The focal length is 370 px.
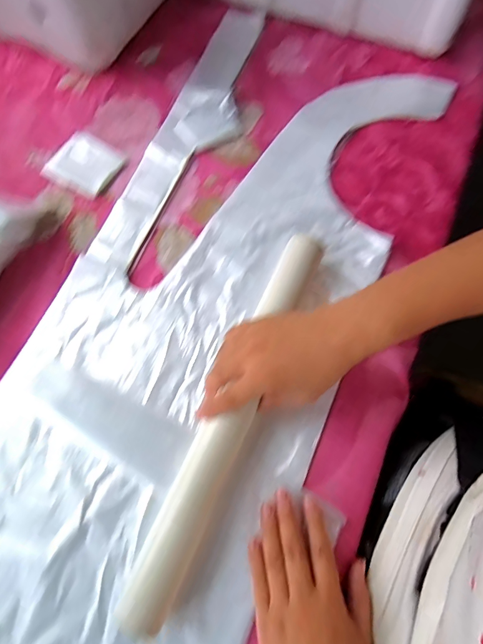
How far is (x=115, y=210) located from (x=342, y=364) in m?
0.32

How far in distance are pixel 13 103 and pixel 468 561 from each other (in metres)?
0.68

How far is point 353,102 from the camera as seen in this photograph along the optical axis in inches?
18.18

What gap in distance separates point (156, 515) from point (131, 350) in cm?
15.5

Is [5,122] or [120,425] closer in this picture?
[120,425]

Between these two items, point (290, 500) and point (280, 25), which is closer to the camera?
point (290, 500)

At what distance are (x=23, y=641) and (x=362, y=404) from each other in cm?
34.3

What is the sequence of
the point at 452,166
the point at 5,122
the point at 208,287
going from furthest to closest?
the point at 5,122 → the point at 452,166 → the point at 208,287

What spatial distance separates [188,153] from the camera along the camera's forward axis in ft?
1.49

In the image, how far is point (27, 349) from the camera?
38.6 centimetres

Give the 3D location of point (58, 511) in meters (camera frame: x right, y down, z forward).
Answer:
(-0.162, 0.168, 0.329)

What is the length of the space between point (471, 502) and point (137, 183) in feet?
1.48

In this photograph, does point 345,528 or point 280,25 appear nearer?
point 345,528

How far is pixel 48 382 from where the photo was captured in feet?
1.17

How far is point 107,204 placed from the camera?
43.8cm

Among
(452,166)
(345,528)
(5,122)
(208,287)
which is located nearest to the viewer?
(345,528)

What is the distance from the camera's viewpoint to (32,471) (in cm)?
34.1

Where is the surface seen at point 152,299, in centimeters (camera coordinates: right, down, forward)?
(-9.5, -2.4, 39.5)

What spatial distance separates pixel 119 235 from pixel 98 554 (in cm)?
31.5

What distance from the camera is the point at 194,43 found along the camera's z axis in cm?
50.8

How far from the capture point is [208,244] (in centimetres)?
40.7

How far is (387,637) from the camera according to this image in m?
0.27

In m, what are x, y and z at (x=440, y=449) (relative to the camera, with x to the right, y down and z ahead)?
(0.178, 0.114, 0.332)
